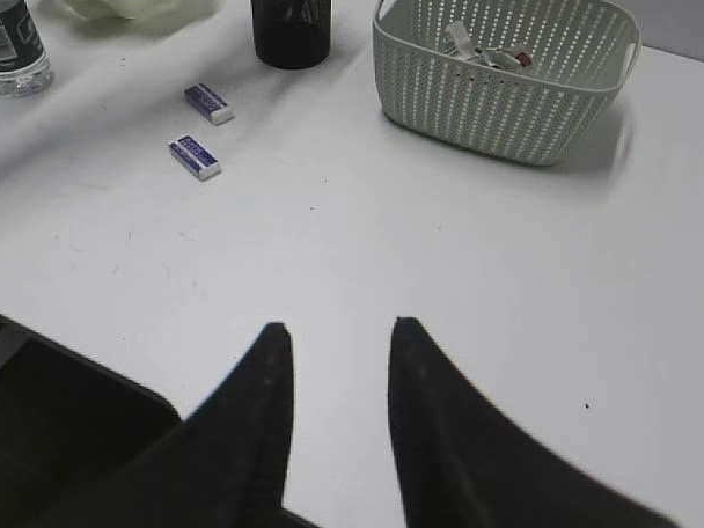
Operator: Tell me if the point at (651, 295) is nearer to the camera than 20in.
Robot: Yes
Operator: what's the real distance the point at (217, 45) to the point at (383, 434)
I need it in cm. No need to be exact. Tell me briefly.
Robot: The distance separating the point at (217, 45) and the point at (383, 434) is roughly 43cm.
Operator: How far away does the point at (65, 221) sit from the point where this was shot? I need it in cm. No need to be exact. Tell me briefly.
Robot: From where the picture was taken, the point at (65, 221) is about 43cm away.
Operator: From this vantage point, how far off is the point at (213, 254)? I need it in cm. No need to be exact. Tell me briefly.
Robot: In camera coordinates, the point at (213, 254) has a depth of 42cm.
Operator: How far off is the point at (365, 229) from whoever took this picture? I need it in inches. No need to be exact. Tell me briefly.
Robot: The distance between the lens and the point at (365, 229) is 17in.
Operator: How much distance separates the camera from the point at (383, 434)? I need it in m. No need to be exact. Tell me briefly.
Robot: From the viewpoint of this photo, the point at (383, 434) is 0.34m away.
